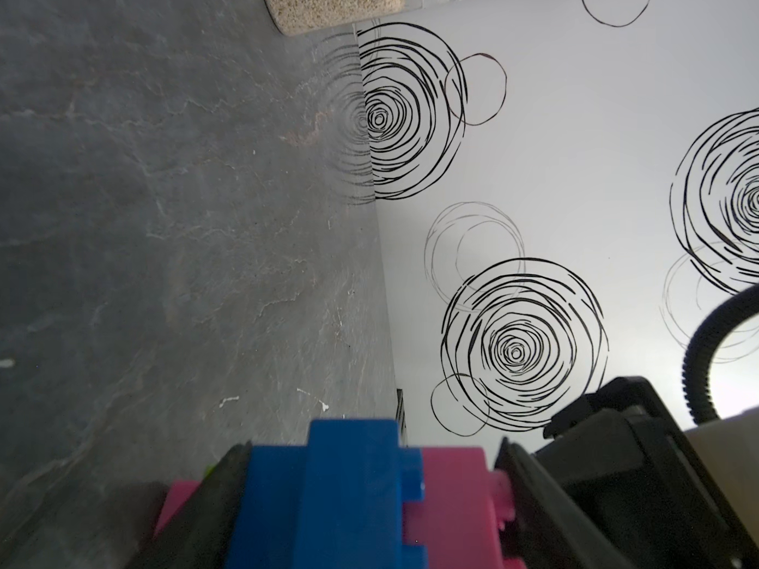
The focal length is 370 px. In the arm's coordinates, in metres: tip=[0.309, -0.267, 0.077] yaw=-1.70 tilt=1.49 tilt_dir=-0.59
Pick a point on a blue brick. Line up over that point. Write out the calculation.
Blue brick: pixel (334, 493)
Going straight down, the gripper lands at: (126, 468)
Error right in the picture ~ -0.030 m (as if seen from straight overhead; perspective puts the point's pixel right of the landing spot)
Error up in the picture ~ -0.010 m
Picture right, in the arm's axes = (cos(yaw), sin(yaw)) = (cos(-1.70), sin(-1.70)) = (-0.129, -0.992)
Picture up, in the arm's axes = (-sin(yaw), cos(yaw)) = (0.992, -0.129)
Move = error right * picture right + error up * picture up = -0.030 * (-0.129, -0.992) + (-0.010) * (0.992, -0.129) = (-0.006, 0.031) m
Goal = tip + move = (0.309, -0.267) + (-0.006, 0.031) = (0.303, -0.236) m
Length of the move = sqrt((-0.006)**2 + 0.031**2) = 0.032 m
Lined up already (within 0.02 m)? 0.032 >= 0.02, so no
